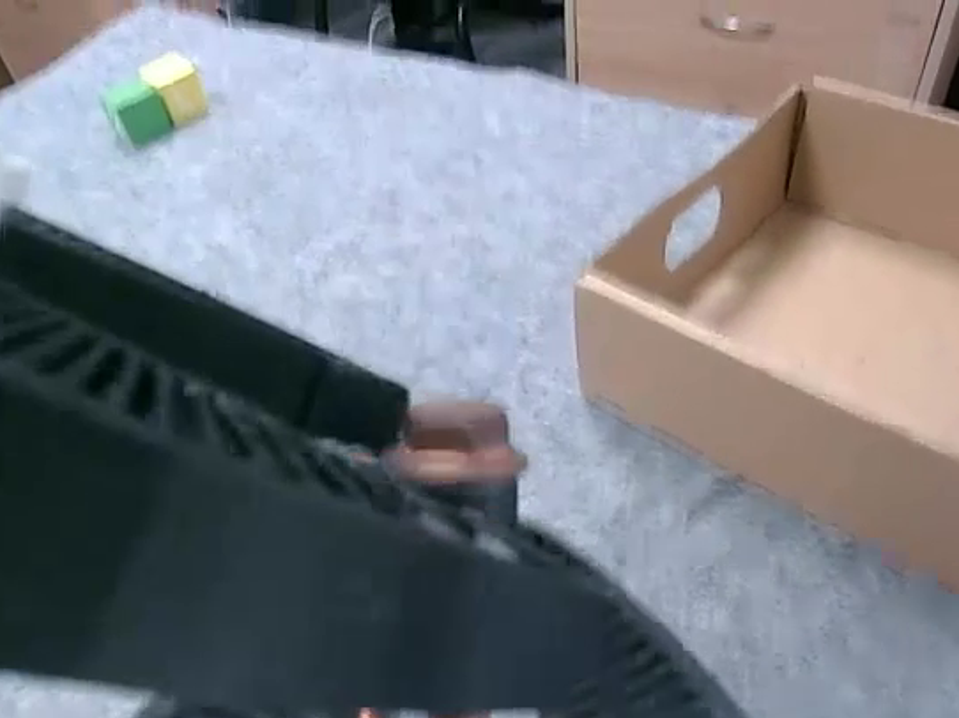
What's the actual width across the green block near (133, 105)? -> approx. 1.4 inches
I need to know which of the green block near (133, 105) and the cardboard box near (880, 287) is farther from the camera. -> the green block
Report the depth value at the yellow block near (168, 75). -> approx. 22.5 inches
